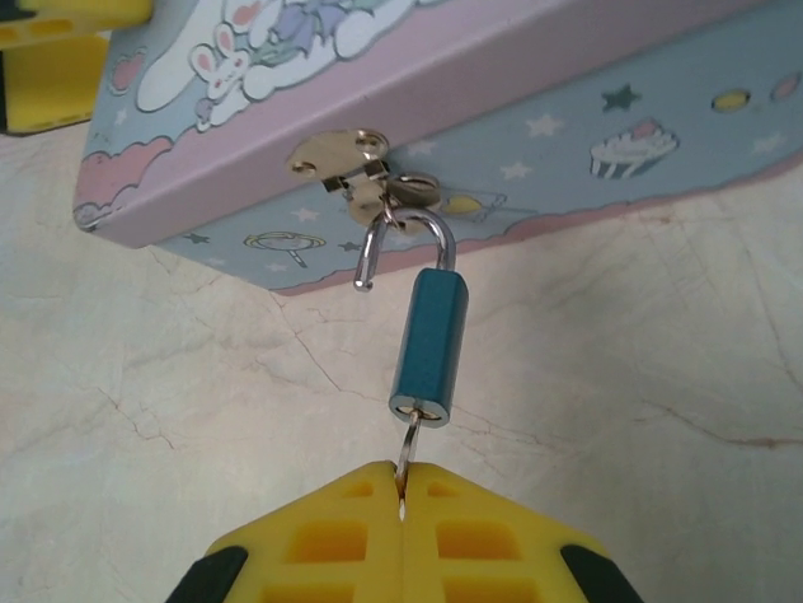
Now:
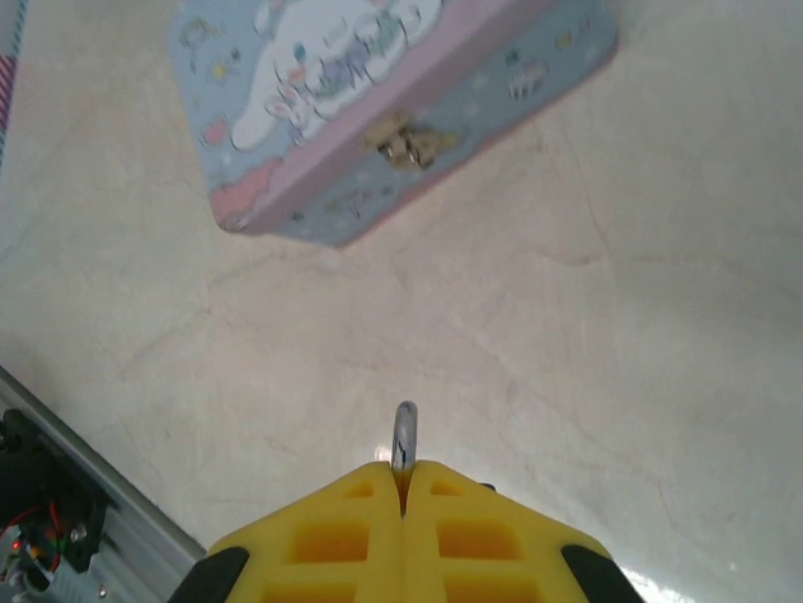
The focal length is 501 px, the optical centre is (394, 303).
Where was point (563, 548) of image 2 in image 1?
on the gripper
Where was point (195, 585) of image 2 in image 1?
on the gripper
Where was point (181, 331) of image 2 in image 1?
[77, 425]
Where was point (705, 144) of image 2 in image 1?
out of view
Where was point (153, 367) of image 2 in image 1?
[33, 470]
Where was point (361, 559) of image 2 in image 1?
on the gripper
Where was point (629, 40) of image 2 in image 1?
out of view
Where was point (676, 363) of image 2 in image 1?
out of view
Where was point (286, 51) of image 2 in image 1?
out of view
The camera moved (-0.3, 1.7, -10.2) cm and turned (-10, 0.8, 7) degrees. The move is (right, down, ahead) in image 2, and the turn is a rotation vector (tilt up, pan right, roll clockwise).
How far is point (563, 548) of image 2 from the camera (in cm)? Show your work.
Same point in image 1: it moves with the camera, so can't triangulate
Estimated depth ≈ 6.2 cm
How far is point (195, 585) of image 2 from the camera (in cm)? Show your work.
Same point in image 1: it moves with the camera, so can't triangulate
Estimated depth ≈ 5.7 cm
